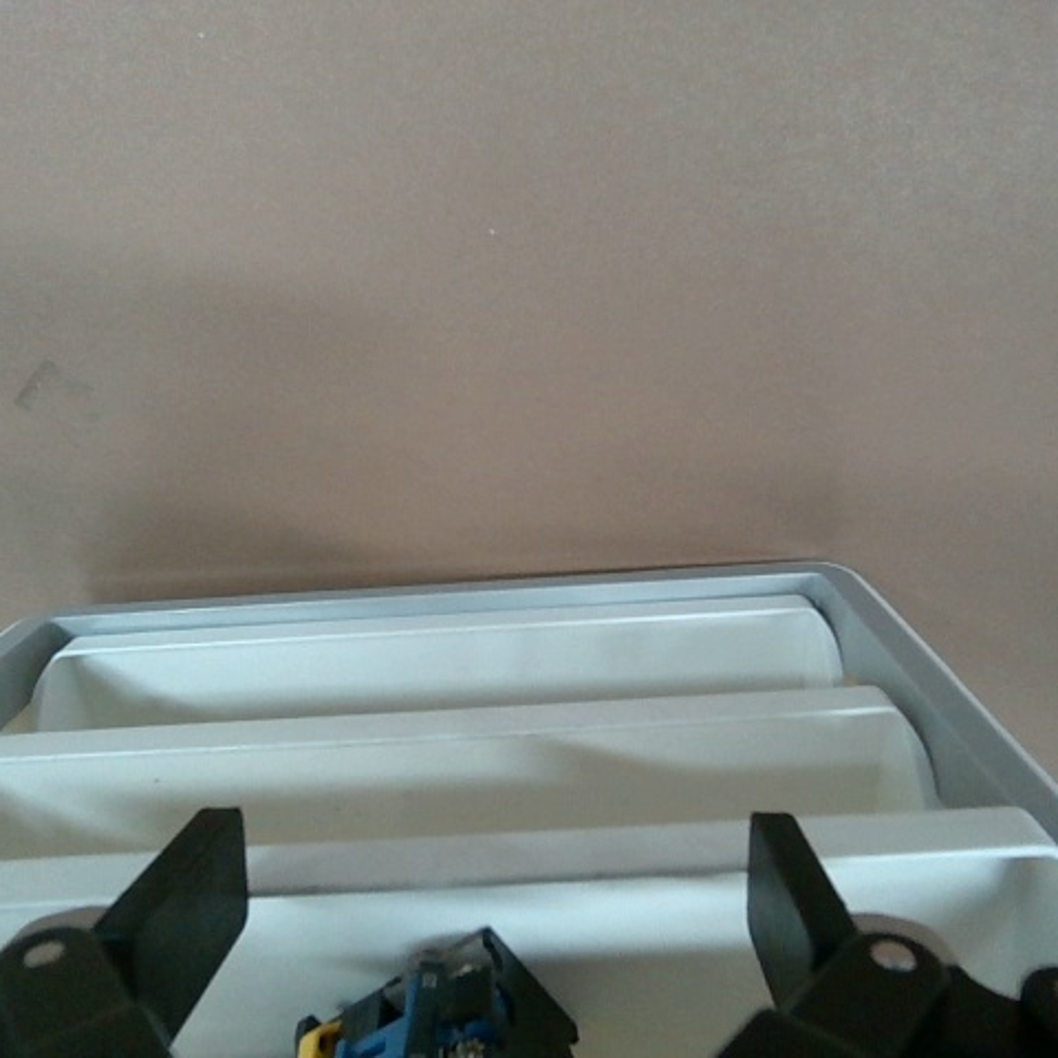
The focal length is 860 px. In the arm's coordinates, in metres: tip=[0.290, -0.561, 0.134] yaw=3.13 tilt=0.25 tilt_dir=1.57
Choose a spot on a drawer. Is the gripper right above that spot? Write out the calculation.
Drawer: at (501, 904)
Where the gripper would land: (497, 861)
Offset right in the picture ≈ 0.001 m
Offset up in the picture ≈ -0.002 m
Picture right, in the arm's axes = (cos(yaw), sin(yaw)) = (cos(3.13), sin(3.13)) = (-1.000, 0.012)
Picture up, in the arm's axes = (-sin(yaw), cos(yaw)) = (-0.012, -1.000)
Move = offset right · picture right + offset up · picture up = 0.001 · (-1.000, 0.012) + (-0.002) · (-0.012, -1.000) = (-0.001, 0.002) m
Target = tip + move = (0.290, -0.561) + (-0.001, 0.002) = (0.289, -0.559) m
Length of the move = √((-0.001)² + 0.002²) = 0.002 m
Lined up (within 0.02 m)? 0.002 < 0.02, so yes
